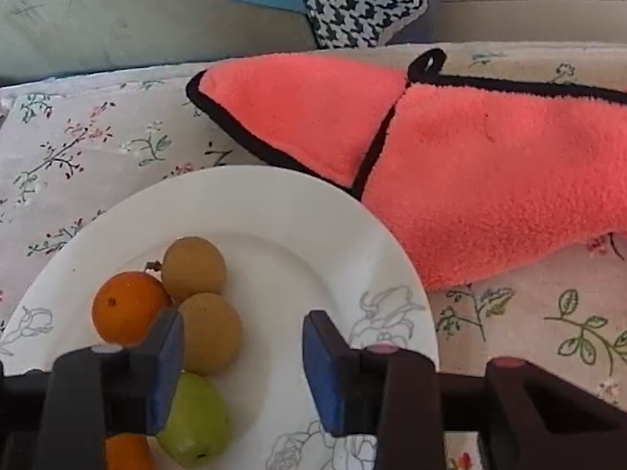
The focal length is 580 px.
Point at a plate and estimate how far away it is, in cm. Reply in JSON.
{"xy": [299, 245], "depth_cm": 22.8}
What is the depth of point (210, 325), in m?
0.21
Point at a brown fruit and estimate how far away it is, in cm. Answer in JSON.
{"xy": [213, 325], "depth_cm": 20.8}
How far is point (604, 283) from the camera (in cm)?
17.6
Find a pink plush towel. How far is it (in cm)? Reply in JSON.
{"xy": [486, 177], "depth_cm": 18.7}
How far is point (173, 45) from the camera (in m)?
0.36
